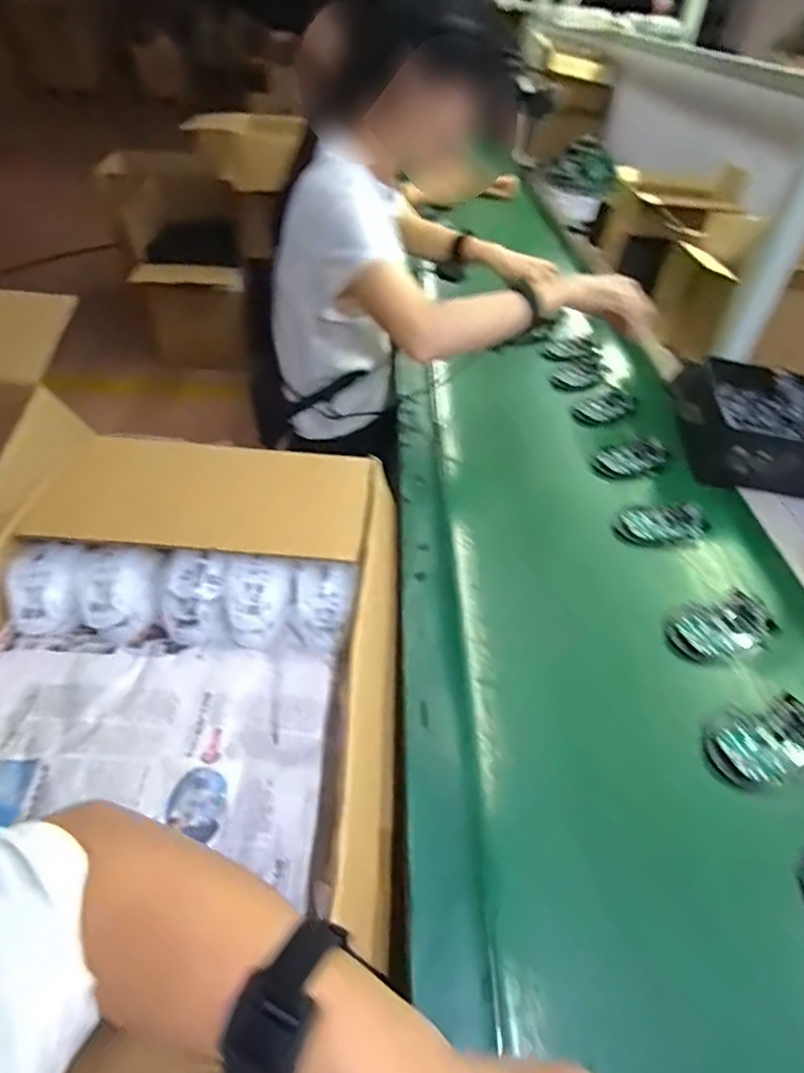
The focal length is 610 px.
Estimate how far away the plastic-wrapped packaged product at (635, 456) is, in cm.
84.3
